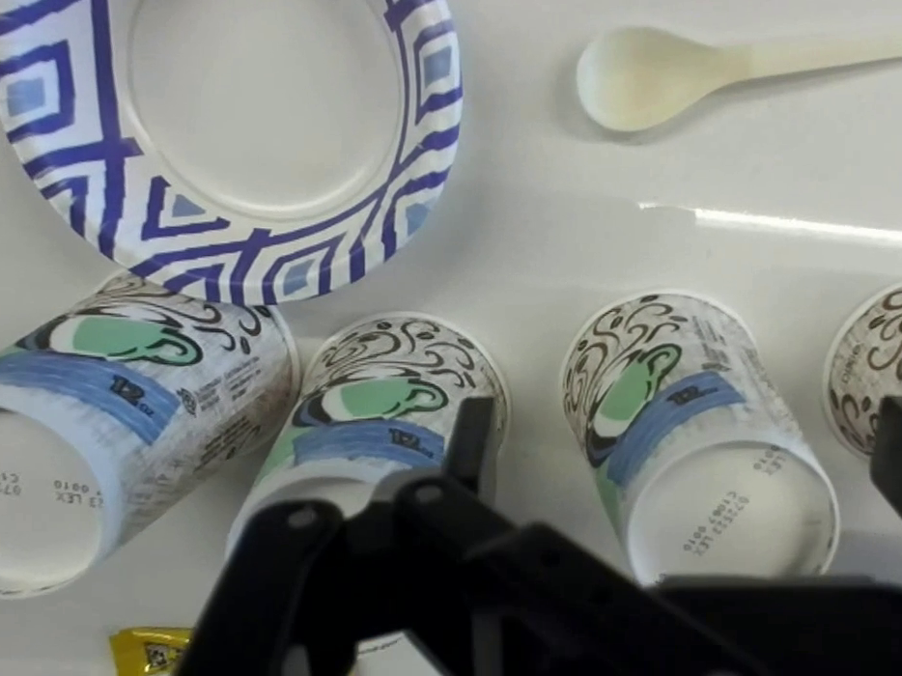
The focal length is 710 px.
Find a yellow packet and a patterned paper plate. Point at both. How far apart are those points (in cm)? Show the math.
Yellow packet: pixel (146, 648), depth ~ 32.9 cm
Patterned paper plate: pixel (231, 112), depth ~ 26.3 cm
Difference across the image ~ 23.9 cm
Depth difference = 32.9 - 26.3 = 6.6 cm
Distance = sqrt(difference across the image**2 + depth difference**2) = sqrt(23.9**2 + 6.6**2) = 24.8 cm
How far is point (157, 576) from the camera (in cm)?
32.4
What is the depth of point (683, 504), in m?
0.198
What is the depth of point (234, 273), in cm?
25.2
